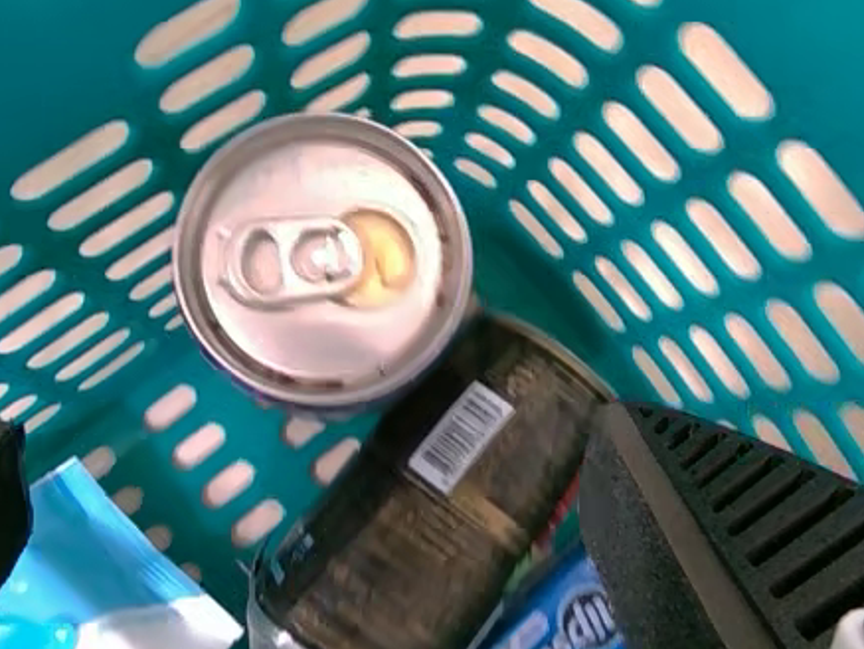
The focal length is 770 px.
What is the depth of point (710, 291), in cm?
22.0
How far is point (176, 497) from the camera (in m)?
0.286
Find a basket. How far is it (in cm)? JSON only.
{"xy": [702, 111], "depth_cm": 17.9}
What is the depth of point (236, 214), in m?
0.142
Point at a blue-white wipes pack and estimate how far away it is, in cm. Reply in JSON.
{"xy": [101, 638], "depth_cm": 23.1}
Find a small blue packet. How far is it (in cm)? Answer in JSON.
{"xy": [552, 642], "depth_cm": 26.7}
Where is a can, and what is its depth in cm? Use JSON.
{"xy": [321, 246], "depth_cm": 14.2}
